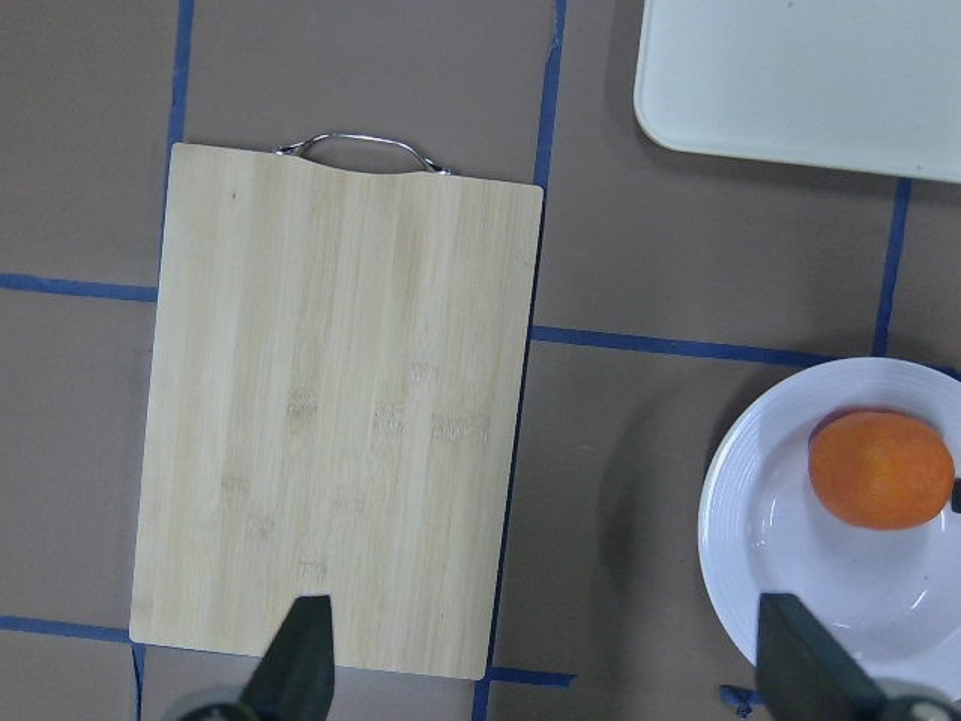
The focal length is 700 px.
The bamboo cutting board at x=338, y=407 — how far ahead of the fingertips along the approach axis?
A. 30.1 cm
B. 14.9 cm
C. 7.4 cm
A
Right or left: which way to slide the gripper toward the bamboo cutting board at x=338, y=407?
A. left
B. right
A
